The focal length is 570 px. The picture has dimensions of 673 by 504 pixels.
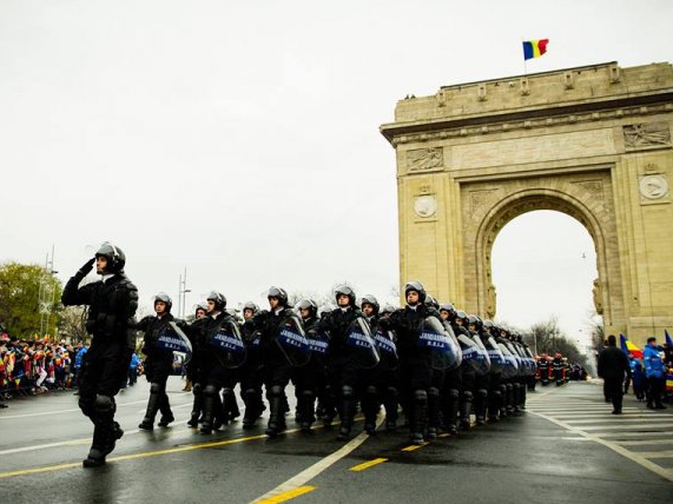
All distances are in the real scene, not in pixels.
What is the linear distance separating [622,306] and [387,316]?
25.7 meters

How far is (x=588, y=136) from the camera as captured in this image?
107 feet

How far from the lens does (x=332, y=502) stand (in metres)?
4.38

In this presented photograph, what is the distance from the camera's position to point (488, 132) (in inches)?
1345

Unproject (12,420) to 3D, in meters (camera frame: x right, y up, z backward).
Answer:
(-6.18, -3.22, -10.90)

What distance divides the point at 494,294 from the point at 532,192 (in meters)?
6.71

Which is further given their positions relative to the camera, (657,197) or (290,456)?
(657,197)

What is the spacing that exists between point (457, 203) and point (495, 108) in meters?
5.86

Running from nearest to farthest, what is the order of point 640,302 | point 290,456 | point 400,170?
1. point 290,456
2. point 640,302
3. point 400,170

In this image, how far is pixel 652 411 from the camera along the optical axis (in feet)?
50.8

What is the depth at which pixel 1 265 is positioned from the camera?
68.8 m

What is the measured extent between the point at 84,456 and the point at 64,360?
20.3 metres

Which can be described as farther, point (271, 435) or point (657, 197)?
point (657, 197)

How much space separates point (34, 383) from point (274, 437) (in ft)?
54.4

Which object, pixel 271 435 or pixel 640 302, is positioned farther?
pixel 640 302

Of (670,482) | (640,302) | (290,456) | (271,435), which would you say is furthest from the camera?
(640,302)

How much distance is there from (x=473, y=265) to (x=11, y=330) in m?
56.0

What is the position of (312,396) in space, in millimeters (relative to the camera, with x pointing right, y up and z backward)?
(-405, -2485, -9873)

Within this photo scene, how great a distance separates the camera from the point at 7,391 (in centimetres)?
1859

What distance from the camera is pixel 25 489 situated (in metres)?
4.68

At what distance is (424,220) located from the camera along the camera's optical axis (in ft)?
113

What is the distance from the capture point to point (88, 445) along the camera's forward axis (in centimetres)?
744

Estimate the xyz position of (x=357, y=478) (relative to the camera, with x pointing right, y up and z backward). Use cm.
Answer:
(20, -210, -531)
